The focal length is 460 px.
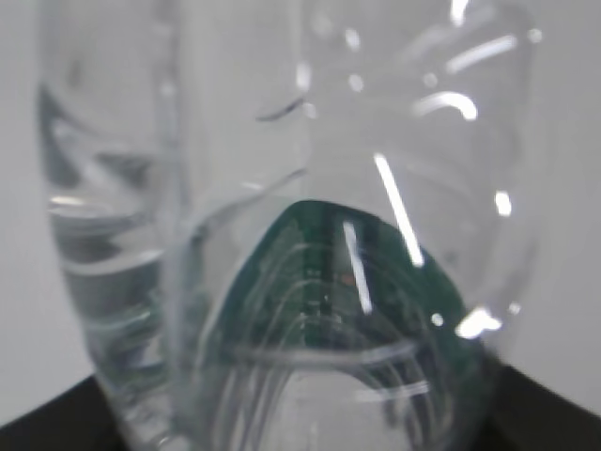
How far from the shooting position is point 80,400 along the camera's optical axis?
0.071m

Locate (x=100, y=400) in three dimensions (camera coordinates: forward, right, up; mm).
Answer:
(71, -31, -29)

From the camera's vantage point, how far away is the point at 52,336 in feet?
0.537

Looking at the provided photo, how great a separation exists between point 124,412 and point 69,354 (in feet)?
0.409

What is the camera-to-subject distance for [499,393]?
7.3cm

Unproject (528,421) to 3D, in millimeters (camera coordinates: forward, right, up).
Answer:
(64, 31, -29)

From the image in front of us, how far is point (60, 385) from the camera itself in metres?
0.170

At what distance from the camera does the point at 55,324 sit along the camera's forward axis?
6.54 inches

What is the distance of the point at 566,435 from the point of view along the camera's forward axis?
2.37 inches

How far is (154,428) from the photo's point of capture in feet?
0.249

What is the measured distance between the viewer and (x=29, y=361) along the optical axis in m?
0.152

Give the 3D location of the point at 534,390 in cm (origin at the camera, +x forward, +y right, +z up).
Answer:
(7.4, 3.7, -2.9)

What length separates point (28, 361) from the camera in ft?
0.497
